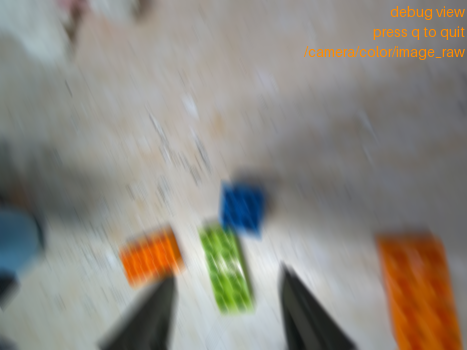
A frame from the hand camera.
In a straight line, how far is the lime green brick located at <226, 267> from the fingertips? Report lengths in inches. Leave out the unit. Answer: 2.9
